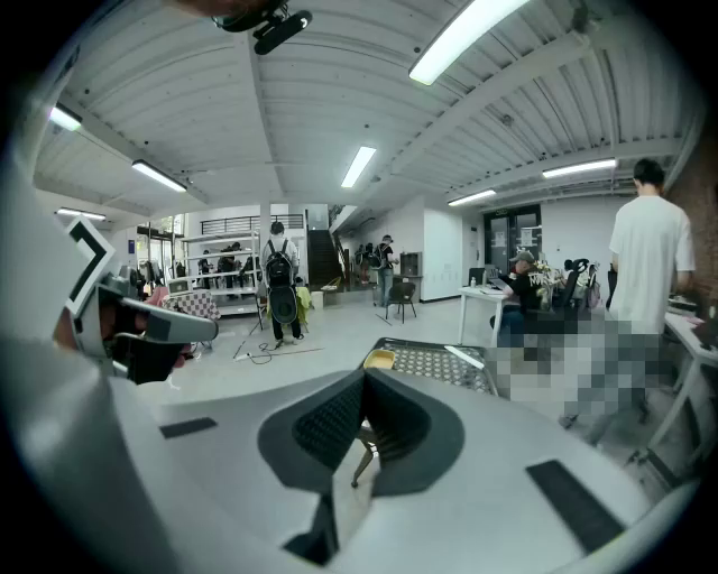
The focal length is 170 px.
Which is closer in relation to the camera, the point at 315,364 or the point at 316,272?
the point at 315,364

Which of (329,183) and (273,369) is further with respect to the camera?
(329,183)

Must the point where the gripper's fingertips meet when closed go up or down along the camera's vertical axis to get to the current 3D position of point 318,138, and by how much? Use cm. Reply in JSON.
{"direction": "up", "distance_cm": 216.6}

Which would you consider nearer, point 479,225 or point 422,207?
point 422,207

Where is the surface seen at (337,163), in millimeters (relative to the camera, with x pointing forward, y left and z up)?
(2625, 484, 2207)

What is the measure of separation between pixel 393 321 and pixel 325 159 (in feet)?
10.22

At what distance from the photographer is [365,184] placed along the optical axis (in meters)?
3.53

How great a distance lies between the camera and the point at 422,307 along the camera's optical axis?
150.36 inches

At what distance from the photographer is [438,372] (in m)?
0.67

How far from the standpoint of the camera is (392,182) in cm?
337.5

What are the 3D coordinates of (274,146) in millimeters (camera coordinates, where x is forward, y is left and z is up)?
(1943, 1351, 2110)

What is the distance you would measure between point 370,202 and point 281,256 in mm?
3469

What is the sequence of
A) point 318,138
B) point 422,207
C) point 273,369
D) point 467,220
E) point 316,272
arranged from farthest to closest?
point 316,272 > point 467,220 > point 422,207 > point 318,138 > point 273,369

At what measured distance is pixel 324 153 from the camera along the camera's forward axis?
7.523ft

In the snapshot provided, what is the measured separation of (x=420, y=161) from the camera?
255.5cm

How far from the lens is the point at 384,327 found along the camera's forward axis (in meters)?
2.79

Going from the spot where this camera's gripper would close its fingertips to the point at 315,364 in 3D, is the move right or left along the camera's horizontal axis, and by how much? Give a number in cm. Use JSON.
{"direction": "left", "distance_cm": 53.7}

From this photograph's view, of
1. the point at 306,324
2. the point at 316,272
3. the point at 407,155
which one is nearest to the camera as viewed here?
the point at 407,155

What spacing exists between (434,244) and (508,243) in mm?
2390

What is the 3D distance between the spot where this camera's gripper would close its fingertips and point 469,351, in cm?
93.5

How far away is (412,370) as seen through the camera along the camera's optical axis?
70.3cm

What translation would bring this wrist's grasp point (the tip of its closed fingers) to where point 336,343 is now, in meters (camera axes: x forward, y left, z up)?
(2.170, 0.385, -0.744)

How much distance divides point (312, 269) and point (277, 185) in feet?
12.35

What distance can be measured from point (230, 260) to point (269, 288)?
2.43 metres

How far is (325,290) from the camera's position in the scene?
159.48 inches

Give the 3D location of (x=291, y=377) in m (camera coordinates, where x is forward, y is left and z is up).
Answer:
(1.536, 0.746, -0.929)

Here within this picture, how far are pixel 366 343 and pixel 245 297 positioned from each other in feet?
12.91
